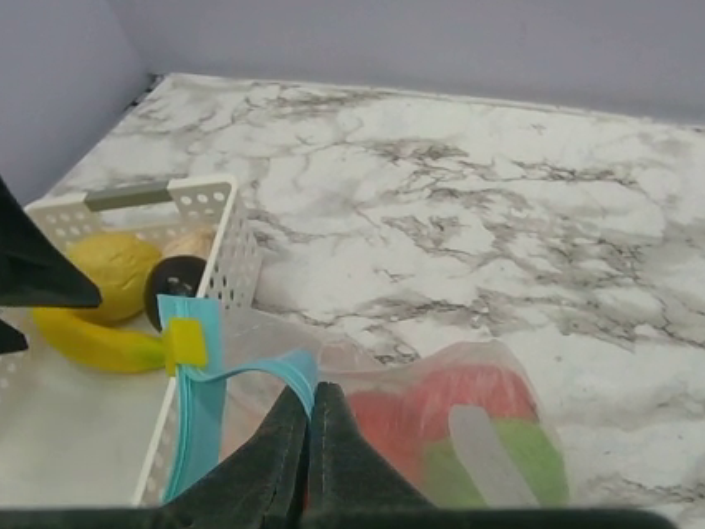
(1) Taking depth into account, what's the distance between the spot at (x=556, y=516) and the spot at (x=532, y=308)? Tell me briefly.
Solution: That's roughly 44.0 cm.
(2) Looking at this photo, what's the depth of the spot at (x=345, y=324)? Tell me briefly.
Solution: Close to 49.0 cm.
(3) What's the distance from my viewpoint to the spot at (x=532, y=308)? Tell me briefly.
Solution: Looks like 45.9 cm.
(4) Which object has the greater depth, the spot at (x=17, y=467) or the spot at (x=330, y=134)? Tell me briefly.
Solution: The spot at (x=330, y=134) is the more distant one.
